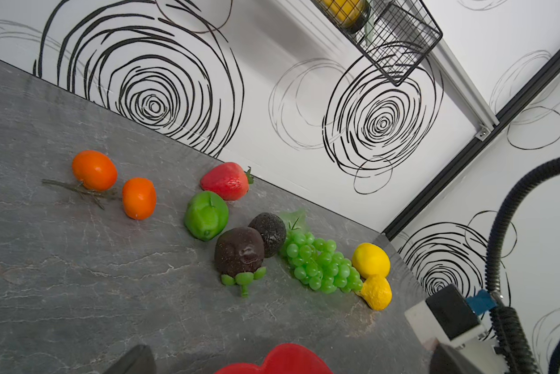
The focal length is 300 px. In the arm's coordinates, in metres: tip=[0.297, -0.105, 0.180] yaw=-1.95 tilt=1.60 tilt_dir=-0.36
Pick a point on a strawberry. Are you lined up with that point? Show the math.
Strawberry: at (226, 180)
Going straight down, the gripper lands: below the image
Gap right in the image ≈ -0.017 m
Gap up in the image ≈ 0.362 m
Image right, in the arm's axes = (cos(yaw), sin(yaw)) = (cos(-1.95), sin(-1.95)) = (-0.370, -0.929)
Image up, in the arm's axes = (-sin(yaw), cos(yaw)) = (0.929, -0.370)
Move = gap right · image right + gap up · image up = -0.017 · (-0.370, -0.929) + 0.362 · (0.929, -0.370) = (0.343, -0.118) m
Target = tip + move = (0.297, -0.105) + (0.343, -0.118) = (0.640, -0.223) m
Length of the move = √(0.343² + (-0.118)²) = 0.363 m
Lined up (within 0.02 m)? 0.363 ≥ 0.02, so no
